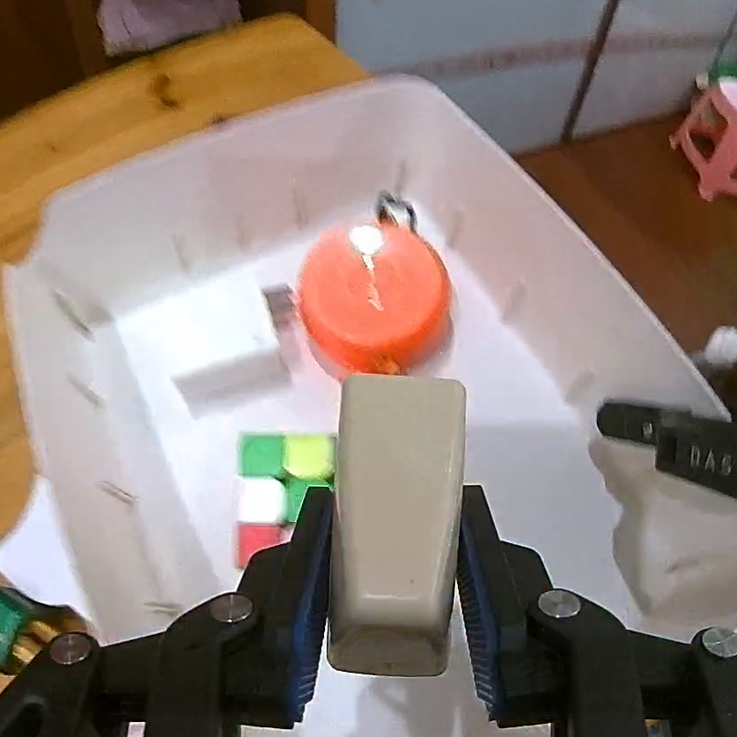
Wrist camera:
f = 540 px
1. How much jaw opening does the beige oblong block near 399,517 require? Roughly is fine.
1 in
2. Tell me how far it is between the white bin near 82,341 and the white box near 232,358. Roughly is fine.
4 in
3. Ranking the colour cube near 284,490 and the white bin near 82,341 by distance from the camera, which comes out farther?
the white bin
4. Which is the more faraway one, the beige oblong block near 399,517 or the orange round case near 374,297?
the orange round case
5. How far does the camera sit from the white box near 232,358? Roughly is fine.
10 in
